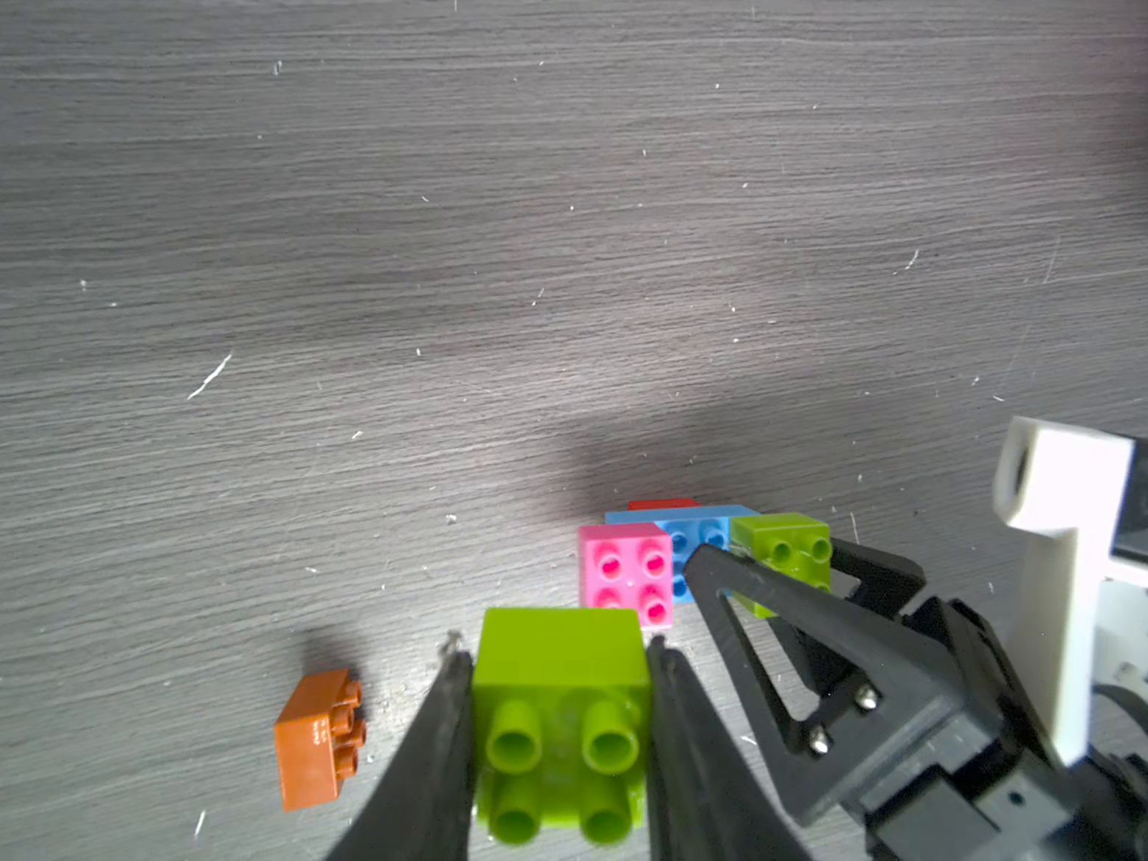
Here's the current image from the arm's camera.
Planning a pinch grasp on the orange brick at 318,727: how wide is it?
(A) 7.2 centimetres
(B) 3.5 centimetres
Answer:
(B)
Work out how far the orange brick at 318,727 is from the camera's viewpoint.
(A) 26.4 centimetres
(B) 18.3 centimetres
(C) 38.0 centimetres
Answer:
(B)
